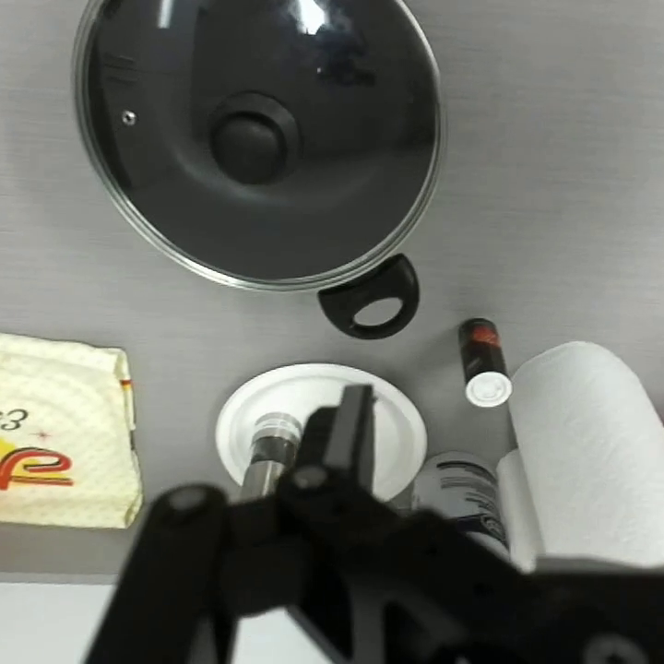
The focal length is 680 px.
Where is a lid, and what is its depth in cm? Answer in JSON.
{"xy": [262, 113], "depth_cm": 40.5}
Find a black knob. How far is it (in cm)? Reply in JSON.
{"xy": [249, 148], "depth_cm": 40.8}
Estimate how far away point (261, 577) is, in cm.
11.1
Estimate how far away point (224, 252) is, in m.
0.518
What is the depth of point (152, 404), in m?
0.725
